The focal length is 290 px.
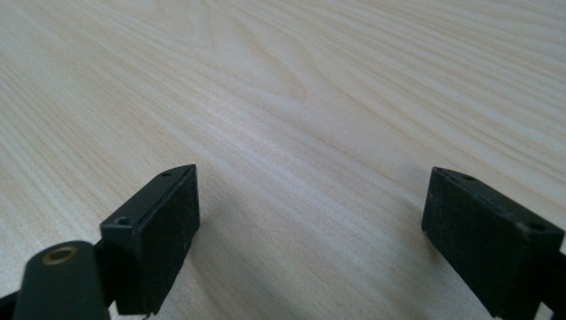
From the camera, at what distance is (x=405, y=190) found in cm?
11.3

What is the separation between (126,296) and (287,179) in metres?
0.07

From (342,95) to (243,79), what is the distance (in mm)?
47

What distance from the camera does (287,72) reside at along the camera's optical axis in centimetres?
14.1

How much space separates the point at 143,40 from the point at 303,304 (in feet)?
0.48

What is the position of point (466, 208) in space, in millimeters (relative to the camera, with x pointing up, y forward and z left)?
(-12, 72, -46)

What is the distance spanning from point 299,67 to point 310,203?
0.230 ft

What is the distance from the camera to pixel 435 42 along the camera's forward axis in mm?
151

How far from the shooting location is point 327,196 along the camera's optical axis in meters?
0.11

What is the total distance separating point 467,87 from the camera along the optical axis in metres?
0.14

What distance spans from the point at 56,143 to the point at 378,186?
0.14 m

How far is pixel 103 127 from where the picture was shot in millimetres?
126

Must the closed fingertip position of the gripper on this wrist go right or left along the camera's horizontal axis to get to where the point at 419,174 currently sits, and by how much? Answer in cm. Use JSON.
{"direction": "right", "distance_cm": 4.6}

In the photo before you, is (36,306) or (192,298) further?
(192,298)

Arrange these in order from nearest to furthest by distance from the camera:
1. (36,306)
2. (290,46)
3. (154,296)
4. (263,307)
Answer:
(36,306)
(154,296)
(263,307)
(290,46)

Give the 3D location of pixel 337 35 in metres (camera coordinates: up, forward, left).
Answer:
(0.066, 0.153, -0.029)

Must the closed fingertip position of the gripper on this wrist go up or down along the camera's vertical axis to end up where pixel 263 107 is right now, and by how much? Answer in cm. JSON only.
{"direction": "up", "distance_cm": 3.0}

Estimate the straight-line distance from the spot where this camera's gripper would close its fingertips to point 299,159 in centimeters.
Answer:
0.9

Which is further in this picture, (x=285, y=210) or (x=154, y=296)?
(x=285, y=210)

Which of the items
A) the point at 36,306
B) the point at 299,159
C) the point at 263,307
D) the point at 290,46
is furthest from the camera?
the point at 290,46

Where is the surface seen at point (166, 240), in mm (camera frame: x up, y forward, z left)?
(-19, 69, 28)

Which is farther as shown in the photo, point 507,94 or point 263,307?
point 507,94

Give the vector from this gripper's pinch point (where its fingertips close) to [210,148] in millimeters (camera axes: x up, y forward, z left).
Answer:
(11, 8, 39)

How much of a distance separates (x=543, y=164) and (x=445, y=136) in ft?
0.13

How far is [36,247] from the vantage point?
0.332ft

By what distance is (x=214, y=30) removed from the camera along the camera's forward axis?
155 millimetres

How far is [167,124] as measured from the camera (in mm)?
126
